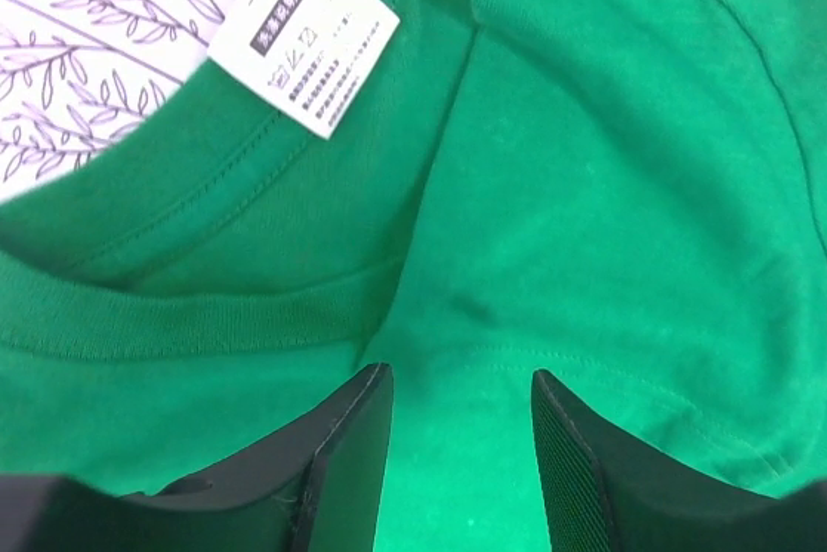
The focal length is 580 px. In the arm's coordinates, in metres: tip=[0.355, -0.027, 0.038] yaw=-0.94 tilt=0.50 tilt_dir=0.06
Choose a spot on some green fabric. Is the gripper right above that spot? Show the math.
Green fabric: at (639, 172)
Where the gripper would land: (435, 339)
Offset right in the image ≈ 0.060 m
Offset up in the image ≈ 0.045 m
Image right, in the arm's axes = (cos(yaw), sin(yaw)) = (cos(-0.94), sin(-0.94)) = (0.590, -0.808)
Image up, in the arm's axes = (-sin(yaw), cos(yaw)) = (0.808, 0.590)
Move = offset right · image right + offset up · image up = 0.060 · (0.590, -0.808) + 0.045 · (0.808, 0.590) = (0.072, -0.022) m
Goal = tip + move = (0.355, -0.027) + (0.072, -0.022) = (0.427, -0.049) m
Length of the move = √(0.072² + (-0.022)²) = 0.075 m
Lined up (within 0.02 m)? 0.075 ≥ 0.02, so no
